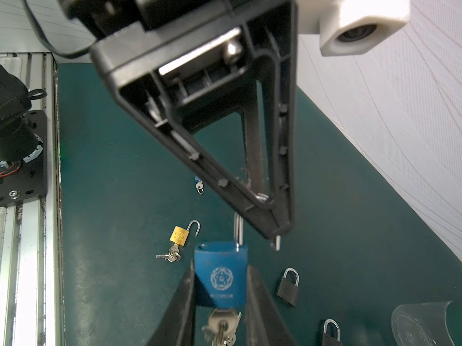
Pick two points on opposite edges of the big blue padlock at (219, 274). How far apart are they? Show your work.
Physical size ≈ 2.2 cm
Edge pixels: (196, 275), (246, 274)
Apparent size = √((246 − 196)² + (275 − 274)²) = 50 px
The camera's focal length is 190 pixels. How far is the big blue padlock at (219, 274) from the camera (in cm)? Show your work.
Depth = focal length × physical size / apparent size = 190 × 2.2 / 50 = 8.4 cm
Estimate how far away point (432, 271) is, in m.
0.401
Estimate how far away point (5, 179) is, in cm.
31.3
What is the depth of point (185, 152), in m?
0.068
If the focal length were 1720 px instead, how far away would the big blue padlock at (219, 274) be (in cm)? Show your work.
Depth = focal length × physical size / apparent size = 1720 × 2.2 / 50 = 75.7 cm
